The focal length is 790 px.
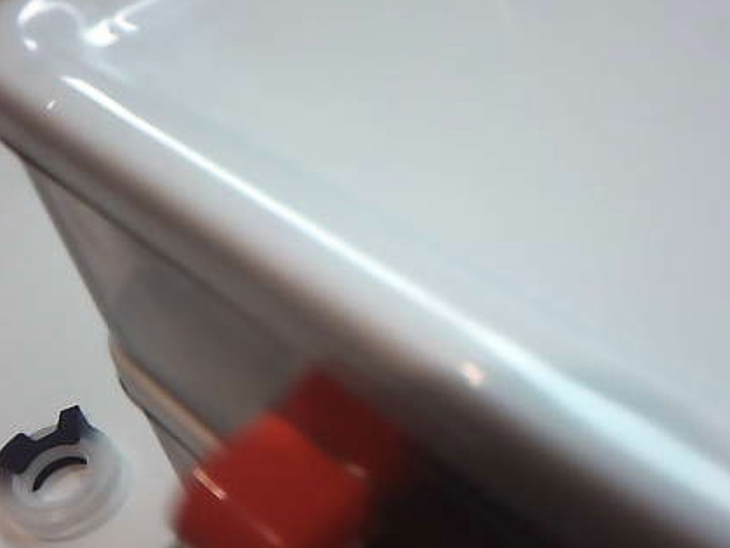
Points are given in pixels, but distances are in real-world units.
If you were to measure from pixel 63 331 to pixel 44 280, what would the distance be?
46 mm

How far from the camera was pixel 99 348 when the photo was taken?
40.0 cm

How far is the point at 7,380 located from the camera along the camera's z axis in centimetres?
39.1

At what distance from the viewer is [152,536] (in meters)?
0.318

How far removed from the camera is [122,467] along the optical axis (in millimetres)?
345

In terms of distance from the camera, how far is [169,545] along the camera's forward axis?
311 millimetres

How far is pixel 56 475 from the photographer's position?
0.344 metres

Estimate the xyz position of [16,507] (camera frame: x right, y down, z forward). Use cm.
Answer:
(-14.5, 9.7, 33.3)

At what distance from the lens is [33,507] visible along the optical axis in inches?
13.13

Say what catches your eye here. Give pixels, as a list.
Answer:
- transparent tape (58,484)

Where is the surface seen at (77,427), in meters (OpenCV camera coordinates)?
(-0.125, 0.067, 0.348)

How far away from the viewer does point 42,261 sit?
0.457 meters
